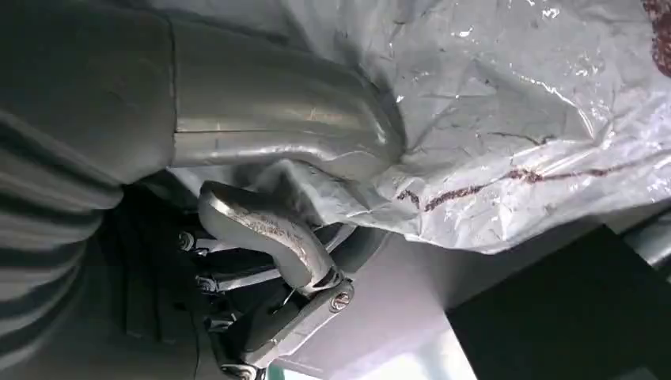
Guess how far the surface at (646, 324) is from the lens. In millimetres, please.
I'd estimate 240 millimetres.
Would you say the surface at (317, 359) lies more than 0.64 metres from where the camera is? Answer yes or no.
No
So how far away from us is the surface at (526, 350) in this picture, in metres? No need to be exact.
Depth: 0.27 metres.
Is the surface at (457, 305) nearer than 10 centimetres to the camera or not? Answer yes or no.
No
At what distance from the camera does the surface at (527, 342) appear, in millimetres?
I'd say 269 millimetres.
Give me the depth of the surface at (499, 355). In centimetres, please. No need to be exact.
I'd say 27 centimetres.
